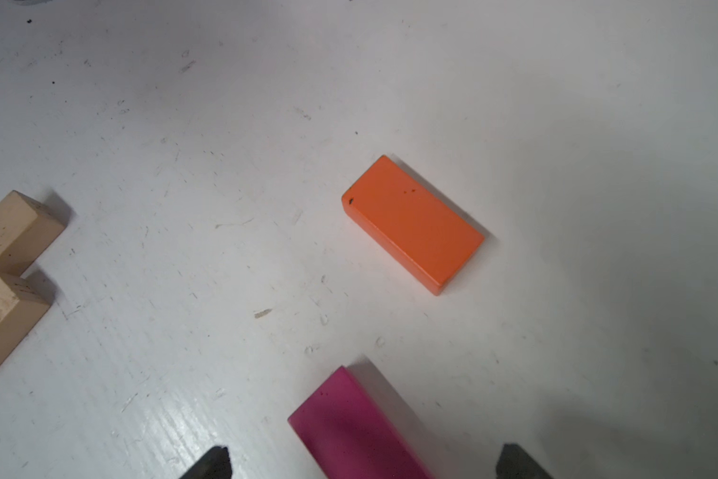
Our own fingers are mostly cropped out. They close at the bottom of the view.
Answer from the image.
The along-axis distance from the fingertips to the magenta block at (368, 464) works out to 0.015 meters.
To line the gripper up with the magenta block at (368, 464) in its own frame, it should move 0.001 meters to the right and 0.022 meters down.
